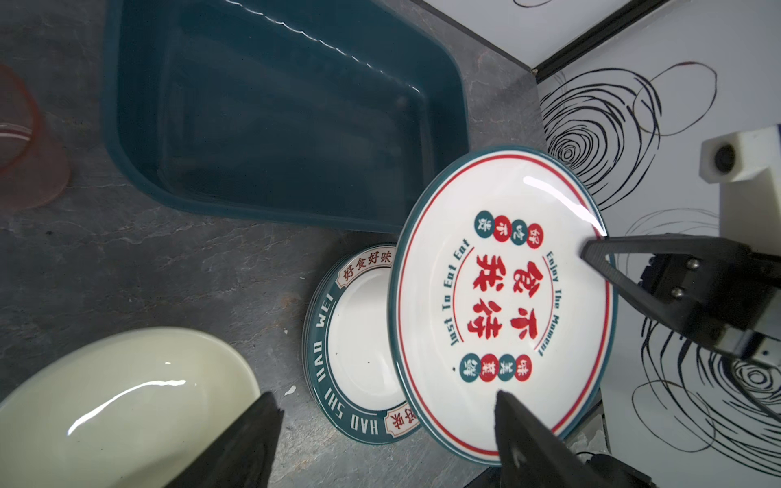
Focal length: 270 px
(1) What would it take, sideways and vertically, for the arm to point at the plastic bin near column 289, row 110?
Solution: 10.5 centimeters left, 8.0 centimeters up
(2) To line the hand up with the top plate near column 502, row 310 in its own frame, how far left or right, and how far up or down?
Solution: 8.7 centimeters right, 4.0 centimeters down
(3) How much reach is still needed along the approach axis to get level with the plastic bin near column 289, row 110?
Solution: 27.5 centimeters
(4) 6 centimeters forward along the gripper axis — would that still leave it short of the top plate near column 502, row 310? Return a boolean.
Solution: True
